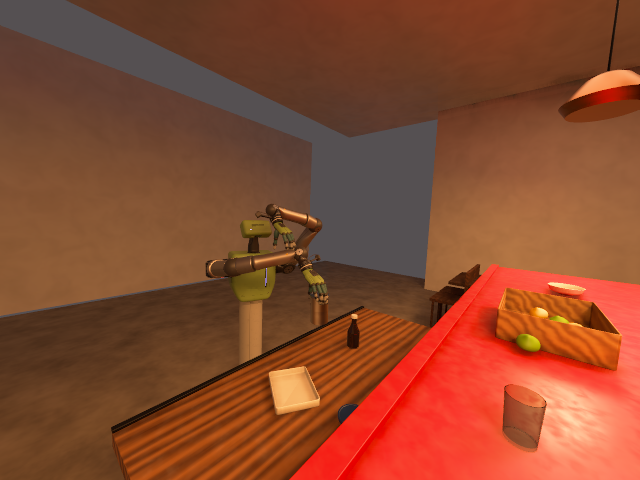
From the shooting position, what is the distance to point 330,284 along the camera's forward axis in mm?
5830

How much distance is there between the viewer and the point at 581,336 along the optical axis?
830 millimetres

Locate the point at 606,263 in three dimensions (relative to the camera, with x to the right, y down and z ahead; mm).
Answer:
(4534, 372, 3928)

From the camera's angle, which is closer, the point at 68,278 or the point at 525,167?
the point at 68,278

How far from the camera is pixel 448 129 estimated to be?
17.319 feet

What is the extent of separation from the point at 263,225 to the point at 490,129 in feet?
17.438

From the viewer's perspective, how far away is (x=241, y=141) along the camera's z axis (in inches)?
241.92

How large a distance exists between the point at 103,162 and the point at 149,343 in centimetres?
329.5

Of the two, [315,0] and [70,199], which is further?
[70,199]

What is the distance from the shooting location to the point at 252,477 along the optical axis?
68.5 cm

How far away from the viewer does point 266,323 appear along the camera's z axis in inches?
142.04

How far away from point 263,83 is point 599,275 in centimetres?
651.1

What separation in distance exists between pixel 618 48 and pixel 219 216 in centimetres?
713.7

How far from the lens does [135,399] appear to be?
2068 mm

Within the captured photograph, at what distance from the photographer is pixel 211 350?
2.846 m

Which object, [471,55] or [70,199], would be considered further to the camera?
[70,199]

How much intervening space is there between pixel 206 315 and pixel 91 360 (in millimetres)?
1388

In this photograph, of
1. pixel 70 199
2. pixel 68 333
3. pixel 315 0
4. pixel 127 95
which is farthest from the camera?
pixel 127 95

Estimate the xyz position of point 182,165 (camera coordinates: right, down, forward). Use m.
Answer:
(-2.862, -1.551, 5.168)

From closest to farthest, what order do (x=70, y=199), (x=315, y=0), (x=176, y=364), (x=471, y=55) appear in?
(x=176, y=364) < (x=315, y=0) < (x=471, y=55) < (x=70, y=199)

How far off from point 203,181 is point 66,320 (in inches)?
130.73

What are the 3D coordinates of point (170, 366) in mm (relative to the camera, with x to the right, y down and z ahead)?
(-1520, 1286, 2524)

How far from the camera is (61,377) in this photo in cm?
230.0
